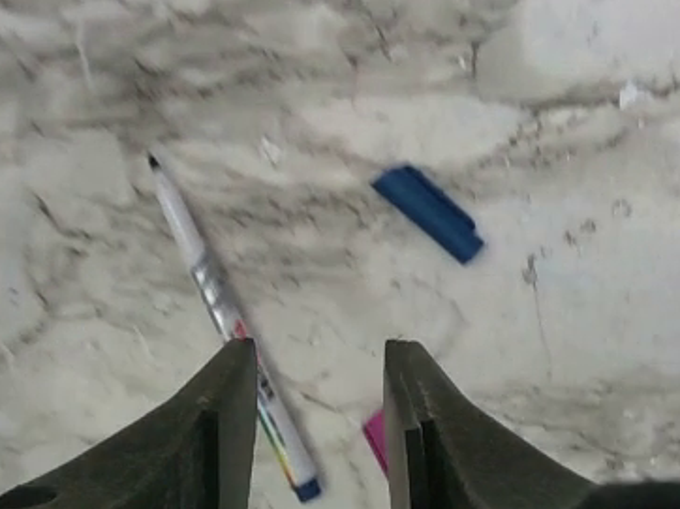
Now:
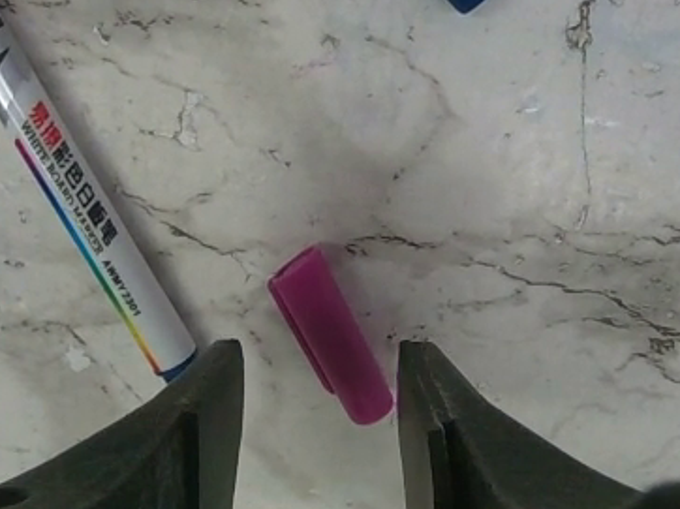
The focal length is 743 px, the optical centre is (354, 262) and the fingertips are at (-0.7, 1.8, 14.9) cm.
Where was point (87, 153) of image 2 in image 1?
[260, 350]
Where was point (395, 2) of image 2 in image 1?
[429, 262]
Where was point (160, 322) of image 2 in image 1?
[295, 452]
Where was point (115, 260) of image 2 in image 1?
[273, 411]
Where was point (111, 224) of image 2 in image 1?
[271, 391]
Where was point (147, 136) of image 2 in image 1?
[293, 340]
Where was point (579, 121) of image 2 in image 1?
[537, 321]
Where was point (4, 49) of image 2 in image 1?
[221, 295]
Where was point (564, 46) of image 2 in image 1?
[523, 281]
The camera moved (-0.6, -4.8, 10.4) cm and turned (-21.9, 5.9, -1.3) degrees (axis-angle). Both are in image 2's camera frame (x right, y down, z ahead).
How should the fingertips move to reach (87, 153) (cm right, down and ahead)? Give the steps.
Same point in image 1: (260, 350)
Lens distortion: small
With the camera's turn undone = (260, 350) rotated by (21.9, -5.9, 1.3) degrees = (177, 56)
Parallax in y = 56 - 153 = -97 px
Pixels from centre = 56 - 262 = -206 px
Depth = (focal length * move down - pixels from centre * move ahead) / parallax = (743 * (-4.8) - (-206) * 10.4) / (-97) = (-3566.4 - (-2142.4)) / (-97) = -1424 / (-97) = 14.7 cm
Right of the camera = (x - centre x) * depth / focal length = (87 - 354) * 14.7 / 743 = -5.3 cm
Down from the camera = (y - centre y) * depth / focal length = (153 - 262) * 14.7 / 743 = -2.2 cm
Offset = (right, down, depth) - fingertips = (-5.3, -2.2, 14.7) - (-0.7, 1.8, 14.9) = (-4.6, -4.0, -0.2) cm
Between the fingers? no
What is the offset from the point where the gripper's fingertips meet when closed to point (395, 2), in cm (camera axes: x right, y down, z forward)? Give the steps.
Same point in image 1: (429, 262)
Lens distortion: small
With the camera's turn undone = (429, 262) rotated by (21.9, -5.9, 1.3) degrees = (357, -35)
Parallax in x = 357 - 395 = -38 px
Pixels from centre = 357 - 354 = 3 px
Depth = (focal length * move right - pixels from centre * move ahead) / parallax = (743 * (-0.6) - 3 * 10.4) / (-38) = (-445.8 - 31.2) / (-38) = -477 / (-38) = 12.6 cm
Right of the camera = (x - centre x) * depth / focal length = (395 - 354) * 12.6 / 743 = 0.7 cm
Down from the camera = (y - centre y) * depth / focal length = (2 - 262) * 12.6 / 743 = -4.4 cm
Offset = (right, down, depth) - fingertips = (0.7, -4.4, 12.6) - (-0.7, 1.8, 14.9) = (1.4, -6.2, -2.3) cm
Between the fingers? no
